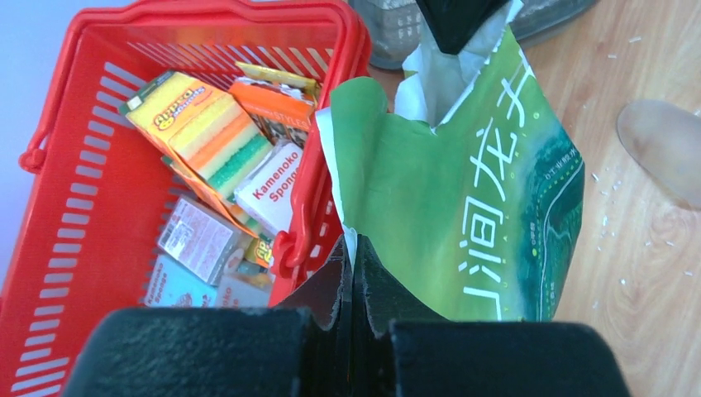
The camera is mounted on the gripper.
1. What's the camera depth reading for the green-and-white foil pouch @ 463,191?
I'd say 18.5 centimeters.
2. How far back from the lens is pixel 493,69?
Maybe 19.2 centimeters.
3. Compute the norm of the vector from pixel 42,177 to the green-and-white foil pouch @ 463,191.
About 38.2 centimeters apart.
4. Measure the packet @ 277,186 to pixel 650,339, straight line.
Roughly 35.0 centimeters in a straight line.
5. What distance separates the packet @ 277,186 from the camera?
I'd estimate 29.8 centimeters.
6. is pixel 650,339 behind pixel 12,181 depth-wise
Nope.
